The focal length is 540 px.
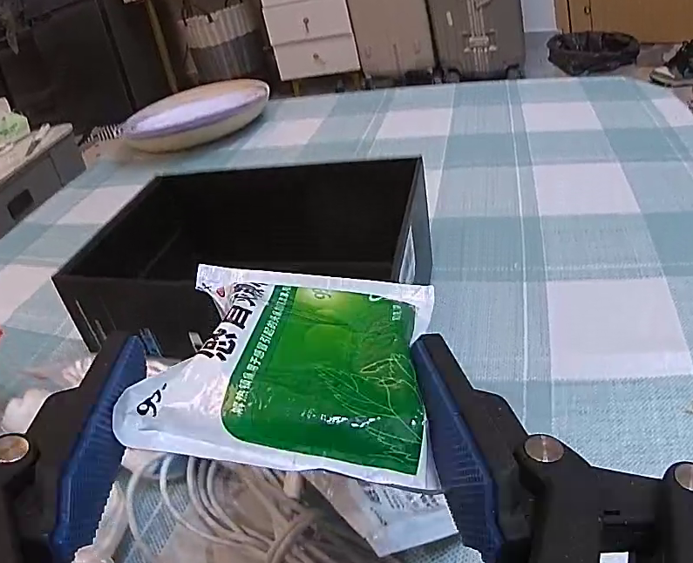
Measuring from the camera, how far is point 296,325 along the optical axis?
0.370 ft

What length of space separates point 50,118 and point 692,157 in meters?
2.939

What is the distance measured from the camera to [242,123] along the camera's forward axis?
59.1 cm

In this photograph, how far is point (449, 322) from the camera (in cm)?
29.1

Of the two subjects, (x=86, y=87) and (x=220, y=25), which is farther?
(x=86, y=87)

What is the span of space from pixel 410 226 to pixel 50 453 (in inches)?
7.60

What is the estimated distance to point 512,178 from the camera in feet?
1.334

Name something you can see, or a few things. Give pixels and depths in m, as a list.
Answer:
- glossy green-and-white pouch [321, 377]: 0.104 m

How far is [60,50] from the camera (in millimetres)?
2144

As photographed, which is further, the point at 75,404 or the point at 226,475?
the point at 226,475

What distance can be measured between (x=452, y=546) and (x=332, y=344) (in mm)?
127

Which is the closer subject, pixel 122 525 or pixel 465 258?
pixel 122 525

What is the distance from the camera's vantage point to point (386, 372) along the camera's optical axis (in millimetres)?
106

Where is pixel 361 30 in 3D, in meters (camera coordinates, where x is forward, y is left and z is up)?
(1.891, -0.076, 0.953)

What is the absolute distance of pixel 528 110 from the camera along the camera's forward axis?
51.3 cm

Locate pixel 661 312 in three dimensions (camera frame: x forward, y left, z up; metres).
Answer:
(0.260, -0.175, -0.022)

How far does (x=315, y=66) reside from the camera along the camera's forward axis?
2036mm

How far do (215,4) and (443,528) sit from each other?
101.74 inches
